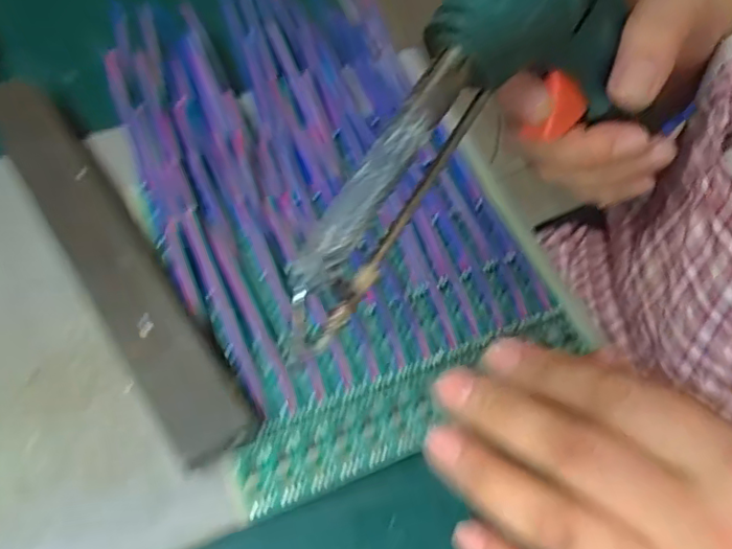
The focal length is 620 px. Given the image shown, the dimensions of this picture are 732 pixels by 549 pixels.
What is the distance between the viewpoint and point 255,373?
0.252 meters

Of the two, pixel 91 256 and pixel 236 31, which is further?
pixel 236 31

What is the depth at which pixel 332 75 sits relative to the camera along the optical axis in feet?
1.093

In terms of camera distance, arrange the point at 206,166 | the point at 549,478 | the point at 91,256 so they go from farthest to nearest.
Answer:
the point at 206,166 → the point at 91,256 → the point at 549,478

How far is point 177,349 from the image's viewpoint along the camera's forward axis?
0.237 m

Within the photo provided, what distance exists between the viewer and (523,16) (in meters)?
0.188

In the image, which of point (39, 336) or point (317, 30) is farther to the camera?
point (317, 30)

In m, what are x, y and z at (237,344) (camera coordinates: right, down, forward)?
(-0.053, 0.029, 0.256)

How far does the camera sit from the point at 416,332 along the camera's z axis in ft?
0.876

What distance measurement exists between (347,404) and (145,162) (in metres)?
0.145

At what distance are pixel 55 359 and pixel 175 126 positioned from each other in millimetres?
117

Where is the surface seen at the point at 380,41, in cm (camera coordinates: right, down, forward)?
(0.8, -13.0, 35.5)

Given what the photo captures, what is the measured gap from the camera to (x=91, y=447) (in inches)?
9.21

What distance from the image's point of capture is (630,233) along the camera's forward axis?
0.331m

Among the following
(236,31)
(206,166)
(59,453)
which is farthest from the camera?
(236,31)

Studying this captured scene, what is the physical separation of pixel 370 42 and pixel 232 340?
0.193m

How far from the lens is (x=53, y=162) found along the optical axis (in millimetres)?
280

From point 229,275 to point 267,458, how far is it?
0.257ft

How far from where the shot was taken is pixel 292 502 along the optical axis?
0.749ft

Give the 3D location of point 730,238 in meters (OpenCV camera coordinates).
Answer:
(0.131, -0.013, 0.224)

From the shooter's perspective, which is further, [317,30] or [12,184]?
[317,30]

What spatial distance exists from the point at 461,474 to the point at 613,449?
0.151ft
